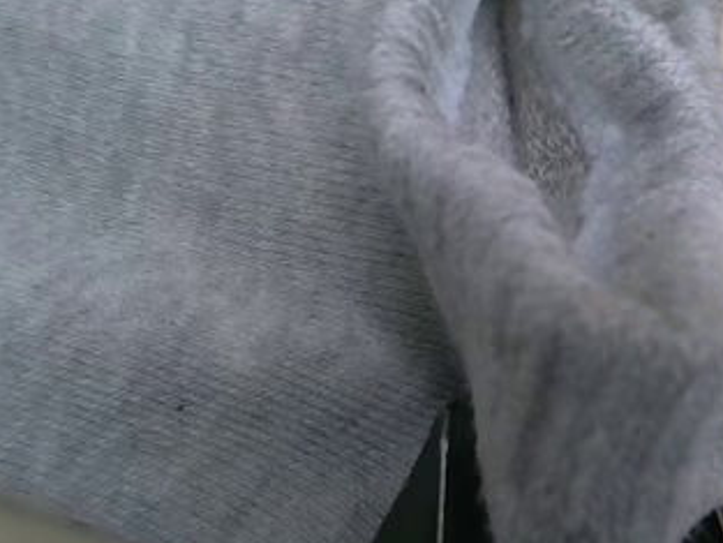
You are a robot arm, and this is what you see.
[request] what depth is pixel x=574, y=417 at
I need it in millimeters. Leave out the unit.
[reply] 59
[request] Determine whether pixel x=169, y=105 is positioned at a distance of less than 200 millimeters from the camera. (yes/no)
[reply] yes
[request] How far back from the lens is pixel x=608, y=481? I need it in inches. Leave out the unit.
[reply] 2.3
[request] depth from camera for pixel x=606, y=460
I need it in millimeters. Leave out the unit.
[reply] 58
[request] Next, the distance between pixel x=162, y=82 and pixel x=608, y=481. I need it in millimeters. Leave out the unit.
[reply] 72
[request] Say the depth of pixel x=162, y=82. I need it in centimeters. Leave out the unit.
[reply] 10.7
